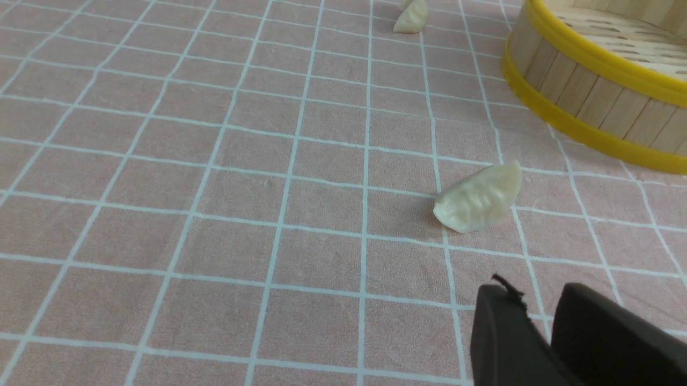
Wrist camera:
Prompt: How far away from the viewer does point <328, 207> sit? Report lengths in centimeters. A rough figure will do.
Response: 28 cm

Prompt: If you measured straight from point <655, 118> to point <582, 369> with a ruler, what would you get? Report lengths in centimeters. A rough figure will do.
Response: 30 cm

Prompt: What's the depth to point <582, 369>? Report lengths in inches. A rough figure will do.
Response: 4 in

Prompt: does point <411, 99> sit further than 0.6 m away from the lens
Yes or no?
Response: No

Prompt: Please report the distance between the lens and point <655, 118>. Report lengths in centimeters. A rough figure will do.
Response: 34 cm

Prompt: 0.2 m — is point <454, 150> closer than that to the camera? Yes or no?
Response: No

